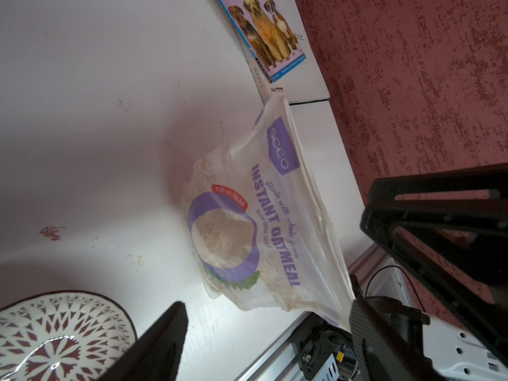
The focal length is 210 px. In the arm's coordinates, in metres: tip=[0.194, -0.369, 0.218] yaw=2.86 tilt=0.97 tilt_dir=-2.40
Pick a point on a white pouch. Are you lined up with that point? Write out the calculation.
White pouch: at (259, 225)
Spot straight below the gripper: (161, 281)
Offset right in the picture ~ 0.033 m
Offset up in the picture ~ 0.046 m
Picture right, in the arm's axes = (cos(yaw), sin(yaw)) = (cos(2.86), sin(2.86)) = (-0.961, 0.278)
Picture up, in the arm's axes = (-sin(yaw), cos(yaw)) = (-0.278, -0.961)
Move = offset right * picture right + offset up * picture up = 0.033 * (-0.961, 0.278) + 0.046 * (-0.278, -0.961) = (-0.045, -0.035) m
New position = tip + move = (0.194, -0.369) + (-0.045, -0.035) = (0.149, -0.404) m
Length of the move = sqrt((-0.045)**2 + (-0.035)**2) = 0.057 m
Lined up (within 0.02 m)? 0.057 >= 0.02, so no
